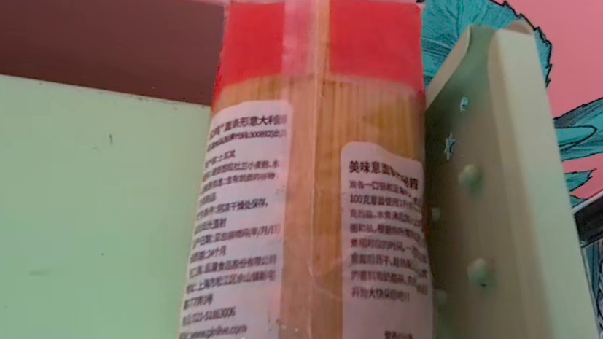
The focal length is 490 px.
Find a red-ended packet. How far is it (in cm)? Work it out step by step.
Position in the image: (315, 203)
Endpoints: (187, 277), (428, 271)
Apparent size = √((428 − 187)² + (277 − 271)²) = 241 px
Real size ≈ 7.3 cm
Distance = focal length × real size ÷ apparent size = 490 × 7.3 ÷ 241 = 14.8 cm
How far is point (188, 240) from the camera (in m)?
0.170
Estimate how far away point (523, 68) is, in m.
0.138
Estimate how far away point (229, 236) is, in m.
0.150
